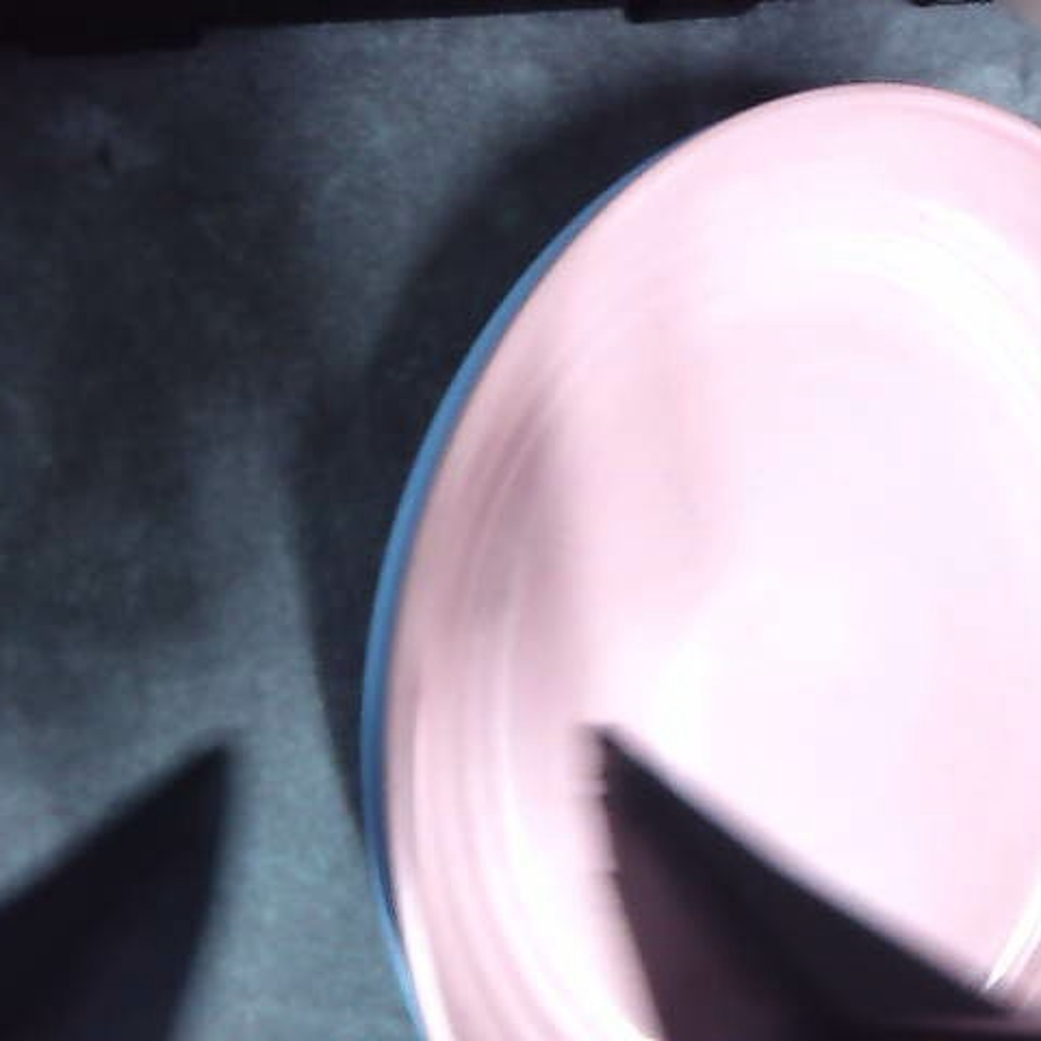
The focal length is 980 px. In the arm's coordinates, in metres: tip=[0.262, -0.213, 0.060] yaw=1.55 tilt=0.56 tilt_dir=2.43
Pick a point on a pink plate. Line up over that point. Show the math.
Pink plate: pixel (790, 545)
Where the gripper would land: (375, 737)
Gap right in the picture ≈ 0.086 m
Gap up in the picture ≈ 0.029 m
Picture right, in the arm's axes = (cos(yaw), sin(yaw)) = (cos(1.55), sin(1.55)) = (0.021, 1.000)
Picture up, in the arm's axes = (-sin(yaw), cos(yaw)) = (-1.000, 0.021)
Move = gap right * picture right + gap up * picture up = 0.086 * (0.021, 1.000) + 0.029 * (-1.000, 0.021) = (-0.027, 0.087) m
Goal = tip + move = (0.262, -0.213) + (-0.027, 0.087) = (0.235, -0.126) m
Length of the move = sqrt((-0.027)^2 + 0.087^2) = 0.091 m
Lined up already (within 0.02 m)? 0.091 >= 0.02, so no
